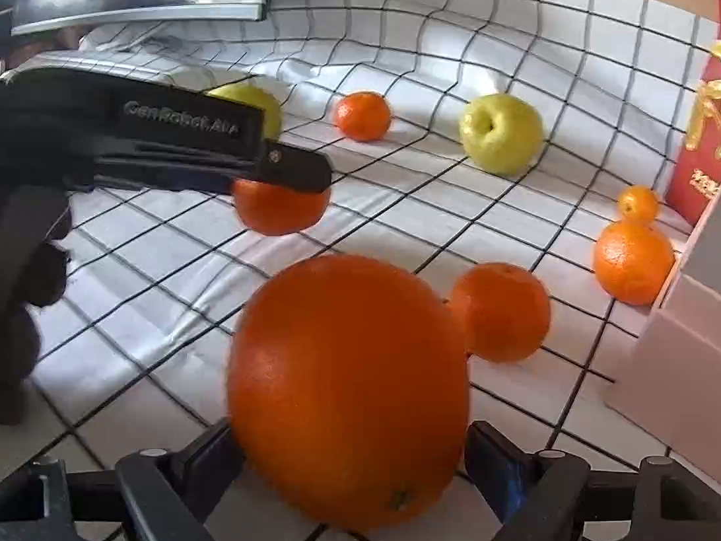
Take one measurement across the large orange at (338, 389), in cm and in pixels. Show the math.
Real span ≈ 6.2 cm
Edges: (227, 367), (469, 416)
Apparent span = √((469 - 227)² + (416 - 367)²) = 247 px
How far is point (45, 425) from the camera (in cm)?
16.1
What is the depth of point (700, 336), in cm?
13.6
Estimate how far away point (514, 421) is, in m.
0.175
